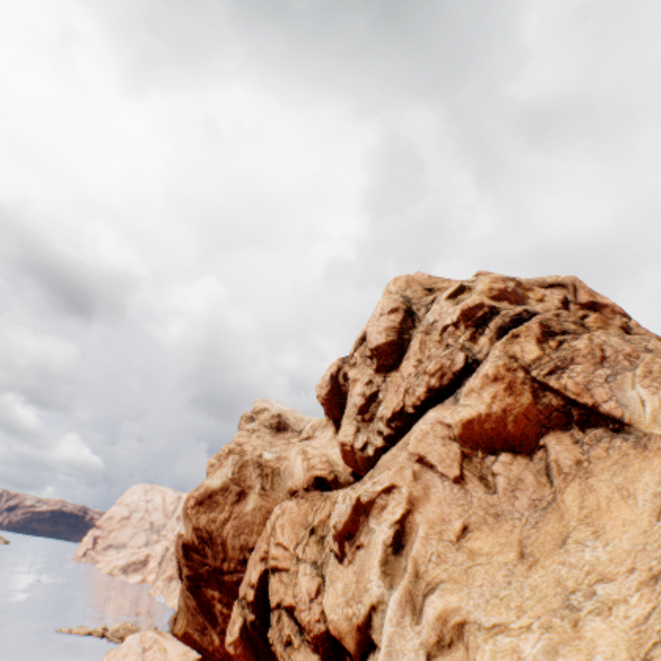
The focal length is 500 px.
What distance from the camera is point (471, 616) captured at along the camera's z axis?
14330mm

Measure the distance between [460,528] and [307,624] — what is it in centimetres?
661

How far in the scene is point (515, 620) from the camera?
14095mm

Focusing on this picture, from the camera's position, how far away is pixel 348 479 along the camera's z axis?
25.7m

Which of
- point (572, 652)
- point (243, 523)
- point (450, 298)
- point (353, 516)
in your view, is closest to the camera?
point (572, 652)

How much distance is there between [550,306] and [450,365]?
7.63 metres

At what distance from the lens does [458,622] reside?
46.5 ft

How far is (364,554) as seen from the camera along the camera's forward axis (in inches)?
700

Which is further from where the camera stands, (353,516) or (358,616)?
(353,516)

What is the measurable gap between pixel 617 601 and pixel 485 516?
4452 millimetres

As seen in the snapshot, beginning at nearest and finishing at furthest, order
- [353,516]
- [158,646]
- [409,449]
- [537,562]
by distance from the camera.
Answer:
[537,562]
[353,516]
[409,449]
[158,646]

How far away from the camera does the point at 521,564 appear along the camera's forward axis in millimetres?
15982

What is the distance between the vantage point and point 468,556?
54.0 feet

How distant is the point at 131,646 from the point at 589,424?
4239cm

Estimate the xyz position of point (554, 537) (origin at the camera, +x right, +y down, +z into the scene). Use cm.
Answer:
(714, 674, 1683)

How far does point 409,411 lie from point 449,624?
9.46 metres

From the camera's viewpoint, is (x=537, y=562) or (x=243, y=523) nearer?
(x=537, y=562)

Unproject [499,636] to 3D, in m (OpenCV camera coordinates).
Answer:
(4.45, 8.23, 13.75)

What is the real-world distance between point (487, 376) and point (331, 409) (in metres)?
13.0

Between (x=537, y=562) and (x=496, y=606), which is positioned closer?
(x=496, y=606)

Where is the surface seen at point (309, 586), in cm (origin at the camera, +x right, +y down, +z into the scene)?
(-86, 965, 1869)

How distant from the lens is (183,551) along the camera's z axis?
1359 inches

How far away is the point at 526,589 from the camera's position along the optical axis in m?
15.0
